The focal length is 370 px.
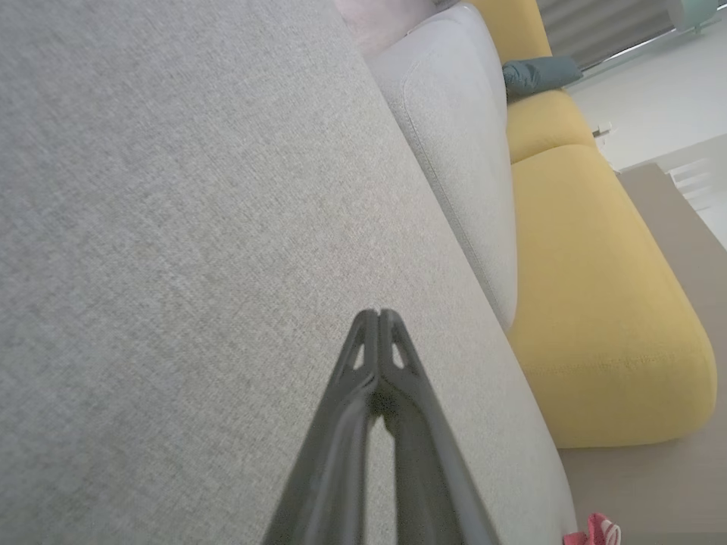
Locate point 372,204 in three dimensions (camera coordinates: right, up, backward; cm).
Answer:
(0.6, 4.8, -26.1)

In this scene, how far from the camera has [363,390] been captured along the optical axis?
7.3cm

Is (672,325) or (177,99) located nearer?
(177,99)

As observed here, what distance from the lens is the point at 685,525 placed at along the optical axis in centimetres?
64.4

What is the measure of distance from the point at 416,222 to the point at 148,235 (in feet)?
0.745

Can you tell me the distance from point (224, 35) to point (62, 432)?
0.189 m

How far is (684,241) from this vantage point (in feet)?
3.721

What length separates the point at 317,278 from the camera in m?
0.193

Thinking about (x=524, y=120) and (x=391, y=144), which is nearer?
(x=391, y=144)

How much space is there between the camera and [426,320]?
0.916 ft

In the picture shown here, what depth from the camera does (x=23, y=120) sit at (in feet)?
0.363

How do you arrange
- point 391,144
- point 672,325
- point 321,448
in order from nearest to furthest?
point 321,448 → point 391,144 → point 672,325

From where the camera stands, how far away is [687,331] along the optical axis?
653 mm

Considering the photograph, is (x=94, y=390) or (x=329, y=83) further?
(x=329, y=83)

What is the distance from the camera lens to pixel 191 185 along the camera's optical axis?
0.150 meters

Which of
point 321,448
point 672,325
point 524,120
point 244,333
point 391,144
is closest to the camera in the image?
point 321,448

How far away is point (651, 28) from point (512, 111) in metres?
1.855

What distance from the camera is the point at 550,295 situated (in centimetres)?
86.1

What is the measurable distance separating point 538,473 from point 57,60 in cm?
52.9

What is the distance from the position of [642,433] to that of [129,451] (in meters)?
0.949

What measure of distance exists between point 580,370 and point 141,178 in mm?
794

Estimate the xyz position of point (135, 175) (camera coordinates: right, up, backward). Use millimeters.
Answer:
(-80, 34, -133)

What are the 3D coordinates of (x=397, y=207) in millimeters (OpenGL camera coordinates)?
(28, 52, -299)
